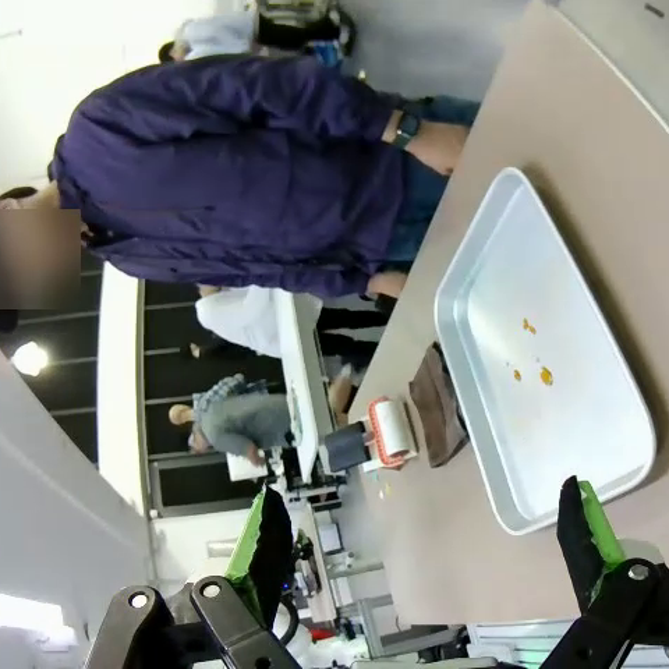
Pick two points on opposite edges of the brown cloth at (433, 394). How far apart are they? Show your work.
True span ≈ 16.9 cm
Opposite edges: (423, 358), (451, 457)
Span in pixels = sqrt((451 - 423)^2 + (457 - 358)^2) = 103 px
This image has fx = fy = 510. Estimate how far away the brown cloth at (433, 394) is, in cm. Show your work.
Depth = focal length * true span / span in pixels = 510 * 16.9 / 103 = 83.7 cm
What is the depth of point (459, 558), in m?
0.809
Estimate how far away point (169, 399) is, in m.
6.041
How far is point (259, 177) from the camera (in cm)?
78.7
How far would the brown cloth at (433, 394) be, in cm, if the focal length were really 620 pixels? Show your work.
Depth = focal length * true span / span in pixels = 620 * 16.9 / 103 = 101.7 cm
